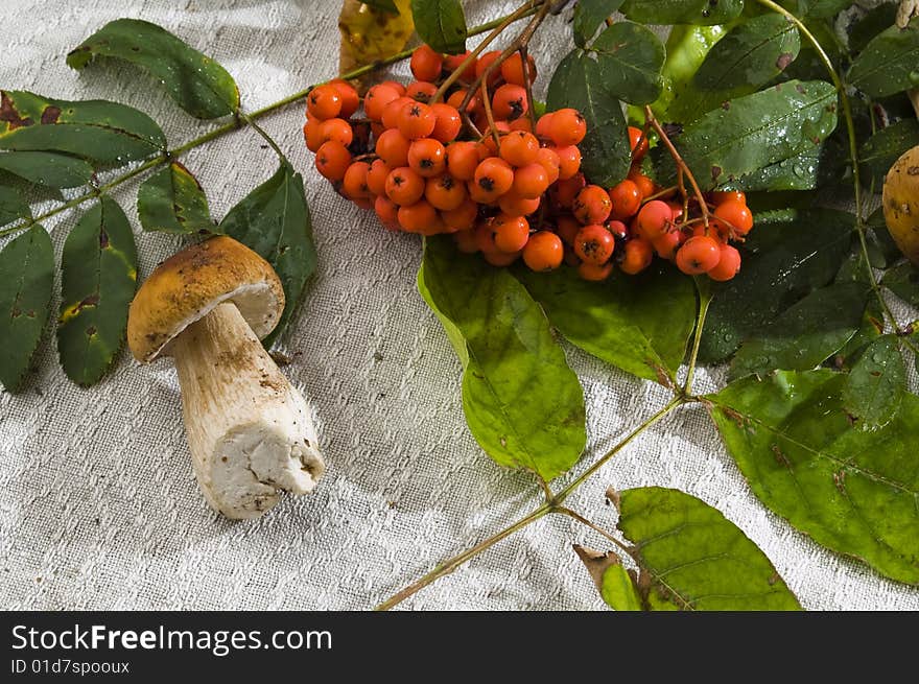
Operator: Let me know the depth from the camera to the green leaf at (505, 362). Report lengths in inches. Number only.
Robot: 14
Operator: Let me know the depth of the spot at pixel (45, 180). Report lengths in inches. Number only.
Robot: 15
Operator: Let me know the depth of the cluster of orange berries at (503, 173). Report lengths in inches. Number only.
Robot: 13
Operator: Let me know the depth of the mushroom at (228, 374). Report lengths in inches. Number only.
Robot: 14
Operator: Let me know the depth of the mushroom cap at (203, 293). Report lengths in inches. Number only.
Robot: 13
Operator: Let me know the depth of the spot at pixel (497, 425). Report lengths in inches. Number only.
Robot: 14
